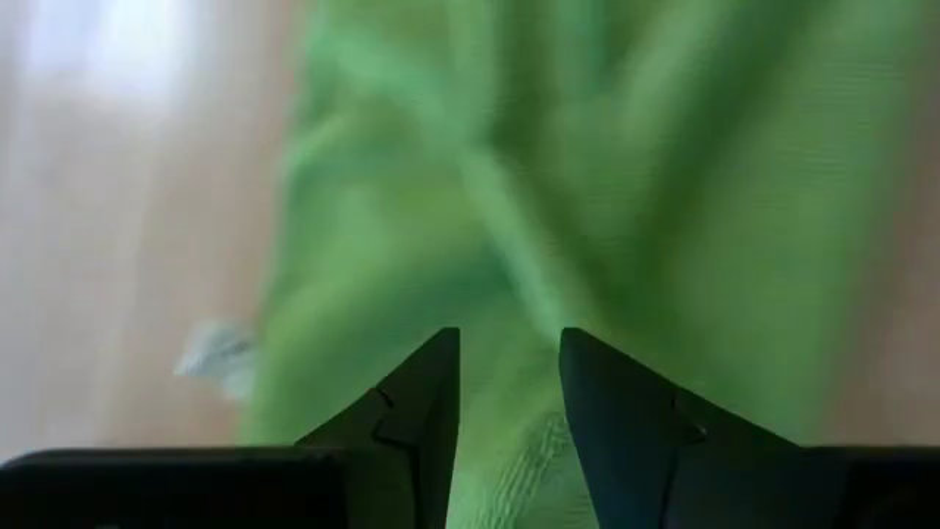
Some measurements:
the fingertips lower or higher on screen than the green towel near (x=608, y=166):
lower
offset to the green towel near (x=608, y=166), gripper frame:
3 centimetres to the right, then 3 centimetres up, then 6 centimetres forward
